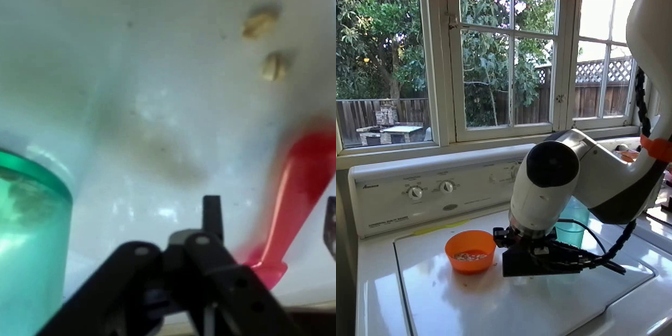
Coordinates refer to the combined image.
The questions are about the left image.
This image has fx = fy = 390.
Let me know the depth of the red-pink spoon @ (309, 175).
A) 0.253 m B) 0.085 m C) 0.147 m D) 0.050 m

C

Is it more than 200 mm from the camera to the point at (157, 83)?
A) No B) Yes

A

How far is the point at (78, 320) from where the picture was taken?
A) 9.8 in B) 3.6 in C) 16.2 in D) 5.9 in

B

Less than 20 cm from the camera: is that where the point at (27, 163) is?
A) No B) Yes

B

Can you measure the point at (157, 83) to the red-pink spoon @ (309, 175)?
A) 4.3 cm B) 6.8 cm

B

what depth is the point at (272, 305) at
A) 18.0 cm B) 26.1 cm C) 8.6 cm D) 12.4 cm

C

